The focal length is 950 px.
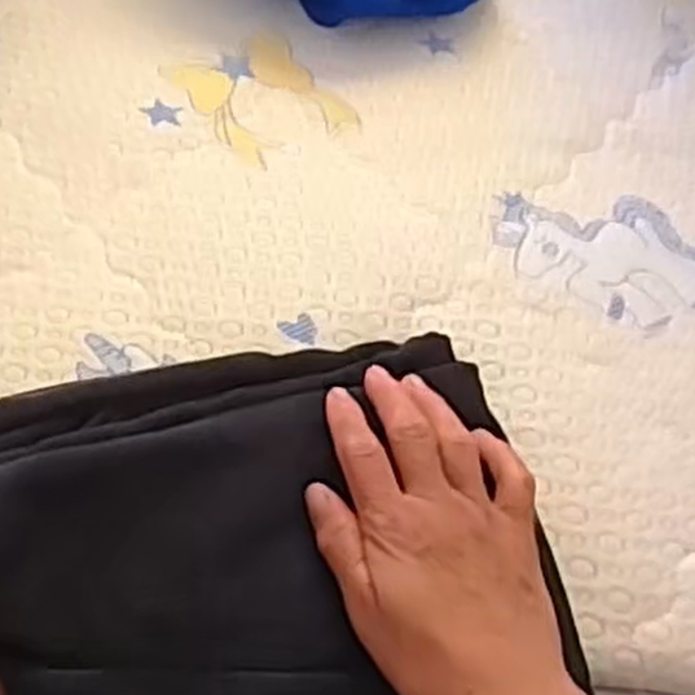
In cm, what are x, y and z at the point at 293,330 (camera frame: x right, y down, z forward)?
(-3.1, -1.0, 53.8)

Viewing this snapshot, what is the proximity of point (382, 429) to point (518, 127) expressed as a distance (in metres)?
0.275

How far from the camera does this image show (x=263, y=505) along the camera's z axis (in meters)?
0.451

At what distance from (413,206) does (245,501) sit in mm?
240

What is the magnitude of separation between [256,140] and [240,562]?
285 mm

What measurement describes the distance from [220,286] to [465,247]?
0.153 m

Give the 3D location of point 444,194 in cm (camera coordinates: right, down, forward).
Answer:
(6.1, -9.8, 61.1)

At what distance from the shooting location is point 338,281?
0.563m

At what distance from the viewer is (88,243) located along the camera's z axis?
0.546 meters

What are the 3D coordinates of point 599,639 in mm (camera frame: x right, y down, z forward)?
(115, 133, 487)

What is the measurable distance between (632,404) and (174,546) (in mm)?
273

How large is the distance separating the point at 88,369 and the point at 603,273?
1.020ft

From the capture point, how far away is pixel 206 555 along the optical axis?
0.425m

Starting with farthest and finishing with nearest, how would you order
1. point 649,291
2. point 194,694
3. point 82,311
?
point 649,291 > point 82,311 > point 194,694

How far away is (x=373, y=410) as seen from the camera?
0.490m

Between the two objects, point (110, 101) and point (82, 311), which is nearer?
point (82, 311)

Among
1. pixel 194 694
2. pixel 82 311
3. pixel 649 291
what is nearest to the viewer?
pixel 194 694

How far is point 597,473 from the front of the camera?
528 mm

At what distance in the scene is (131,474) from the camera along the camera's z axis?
1.361ft

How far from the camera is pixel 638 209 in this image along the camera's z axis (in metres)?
0.625

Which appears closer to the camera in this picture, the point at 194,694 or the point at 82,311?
the point at 194,694

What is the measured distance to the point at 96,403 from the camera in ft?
1.482
